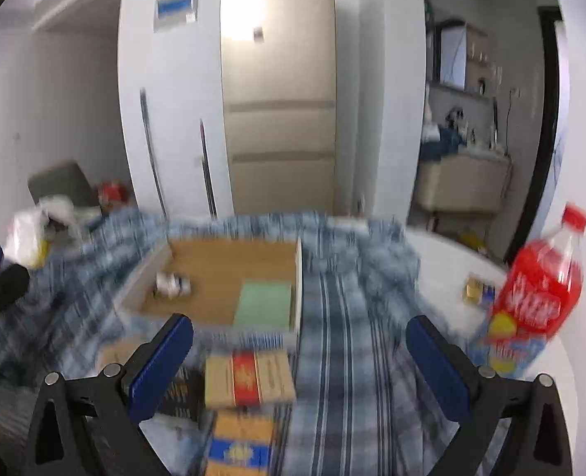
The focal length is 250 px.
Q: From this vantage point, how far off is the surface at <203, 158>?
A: The surface at <203, 158> sits 131.6 cm from the camera.
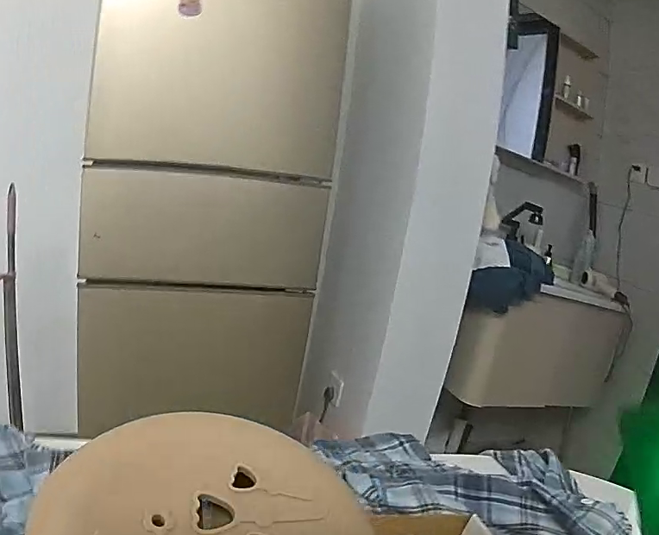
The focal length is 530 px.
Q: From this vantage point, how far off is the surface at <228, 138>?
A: The surface at <228, 138> sits 105.3 cm from the camera.
